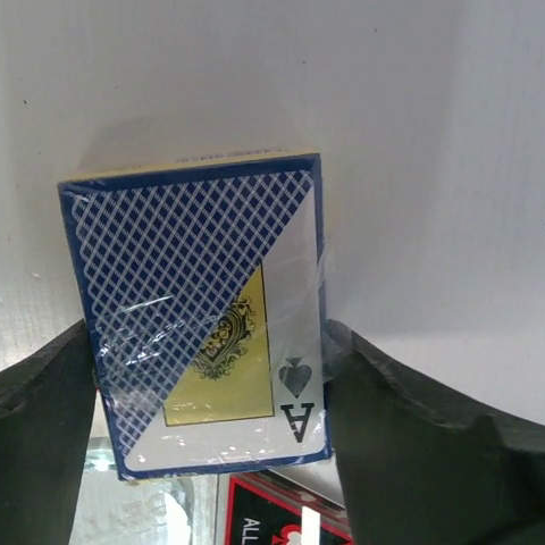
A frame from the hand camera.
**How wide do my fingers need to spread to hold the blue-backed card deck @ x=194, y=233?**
6.2 cm

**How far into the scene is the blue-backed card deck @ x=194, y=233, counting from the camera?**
12.2 cm

